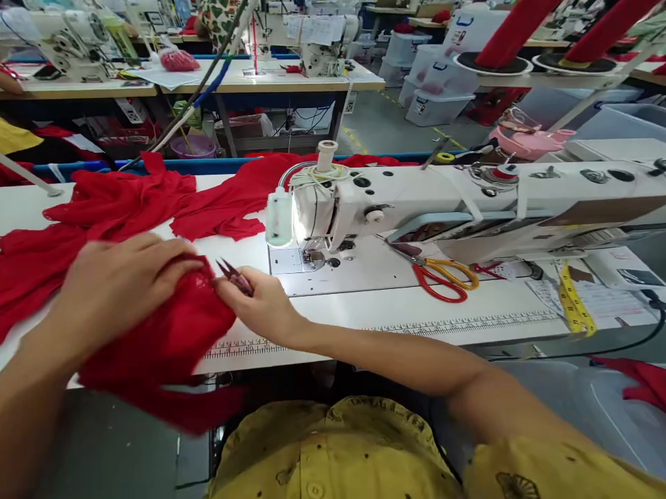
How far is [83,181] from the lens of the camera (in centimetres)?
33.3

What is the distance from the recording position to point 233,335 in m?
0.30

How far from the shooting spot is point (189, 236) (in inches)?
14.38

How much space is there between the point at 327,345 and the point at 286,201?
0.20 metres

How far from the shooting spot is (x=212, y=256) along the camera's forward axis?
0.37 m

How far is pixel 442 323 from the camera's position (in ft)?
1.23

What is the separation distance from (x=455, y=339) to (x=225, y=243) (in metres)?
0.42

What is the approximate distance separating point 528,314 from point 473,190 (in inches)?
13.06

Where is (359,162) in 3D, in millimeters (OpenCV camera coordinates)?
(54, -255, 494)

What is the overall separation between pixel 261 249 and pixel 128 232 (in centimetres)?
25.9

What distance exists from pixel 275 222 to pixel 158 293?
0.444 ft

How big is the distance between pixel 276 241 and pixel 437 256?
0.36 m

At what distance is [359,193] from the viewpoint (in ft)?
0.70

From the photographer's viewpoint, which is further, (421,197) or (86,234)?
(86,234)

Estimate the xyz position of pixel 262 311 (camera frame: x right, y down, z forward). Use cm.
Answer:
(-6.9, 8.1, 20.6)

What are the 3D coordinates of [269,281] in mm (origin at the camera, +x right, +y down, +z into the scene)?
(-69, 46, 227)

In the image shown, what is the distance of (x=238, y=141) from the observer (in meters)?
1.46

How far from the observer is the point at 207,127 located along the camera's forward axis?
1965mm

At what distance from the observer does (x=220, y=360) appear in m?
0.27
